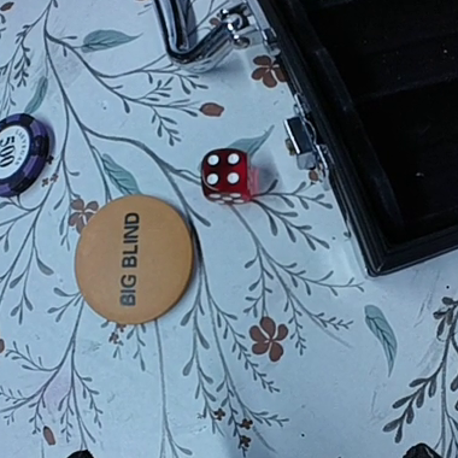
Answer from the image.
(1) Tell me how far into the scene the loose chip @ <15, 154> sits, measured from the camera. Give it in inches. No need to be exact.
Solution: About 6in.
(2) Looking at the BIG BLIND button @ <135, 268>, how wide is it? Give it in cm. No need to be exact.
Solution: About 5cm.
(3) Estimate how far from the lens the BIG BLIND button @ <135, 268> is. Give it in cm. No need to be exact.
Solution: About 15cm.
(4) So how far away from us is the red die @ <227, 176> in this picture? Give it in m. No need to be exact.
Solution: About 0.13m.
